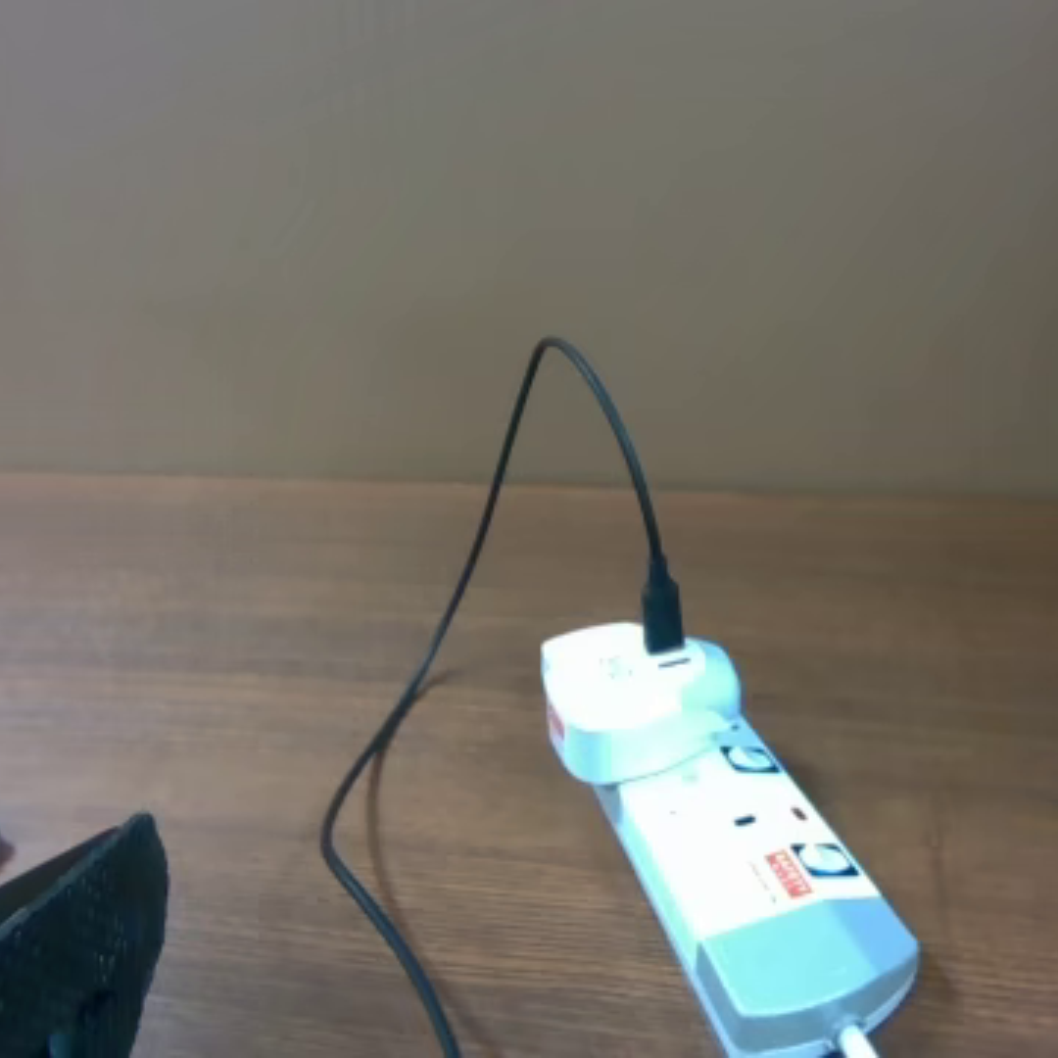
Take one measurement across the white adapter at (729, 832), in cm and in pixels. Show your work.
True size ≈ 6.5 cm
Opposite edges: (640, 883), (799, 794)
Apparent size = sqrt((799 - 640)^2 + (883 - 794)^2) = 182 px
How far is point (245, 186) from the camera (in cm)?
59.6
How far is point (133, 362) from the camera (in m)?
0.658
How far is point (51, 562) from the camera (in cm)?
56.7
